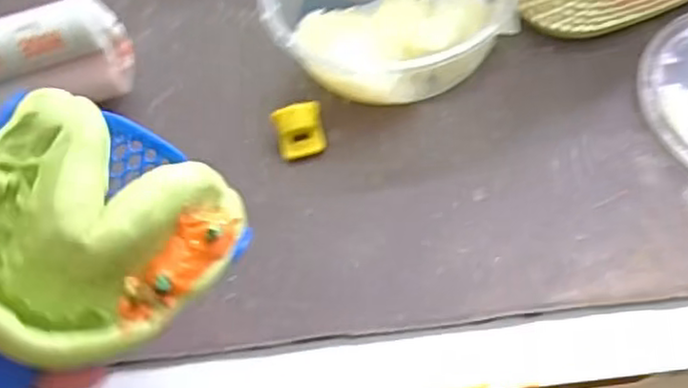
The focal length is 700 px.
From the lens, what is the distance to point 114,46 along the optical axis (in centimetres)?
29.3

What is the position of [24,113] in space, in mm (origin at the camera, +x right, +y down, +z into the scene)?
(-83, -21, 191)

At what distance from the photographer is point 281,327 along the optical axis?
0.24m

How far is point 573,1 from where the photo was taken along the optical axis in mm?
273

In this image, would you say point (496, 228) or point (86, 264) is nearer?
point (86, 264)

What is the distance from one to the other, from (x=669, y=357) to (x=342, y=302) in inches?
4.28

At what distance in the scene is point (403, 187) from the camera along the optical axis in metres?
0.27

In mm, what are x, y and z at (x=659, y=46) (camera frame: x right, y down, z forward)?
(135, -63, 282)

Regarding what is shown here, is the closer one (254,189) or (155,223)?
(155,223)

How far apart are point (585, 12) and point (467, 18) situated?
4.9 cm

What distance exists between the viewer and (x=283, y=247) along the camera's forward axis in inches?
10.17

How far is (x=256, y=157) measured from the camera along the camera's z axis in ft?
0.93

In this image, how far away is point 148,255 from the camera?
7.65 inches

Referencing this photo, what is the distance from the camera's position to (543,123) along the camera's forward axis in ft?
0.90

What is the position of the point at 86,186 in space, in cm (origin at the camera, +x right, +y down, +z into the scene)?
(-6.5, -0.2, 18.6)

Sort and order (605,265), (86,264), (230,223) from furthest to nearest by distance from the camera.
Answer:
1. (605,265)
2. (230,223)
3. (86,264)

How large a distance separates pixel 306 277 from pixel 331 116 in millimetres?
74

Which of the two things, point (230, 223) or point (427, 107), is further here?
point (427, 107)

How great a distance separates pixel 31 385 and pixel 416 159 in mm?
148

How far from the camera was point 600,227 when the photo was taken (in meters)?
0.24

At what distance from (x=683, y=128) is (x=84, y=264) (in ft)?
0.70

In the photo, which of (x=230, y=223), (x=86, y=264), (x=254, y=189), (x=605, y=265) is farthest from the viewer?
(x=254, y=189)
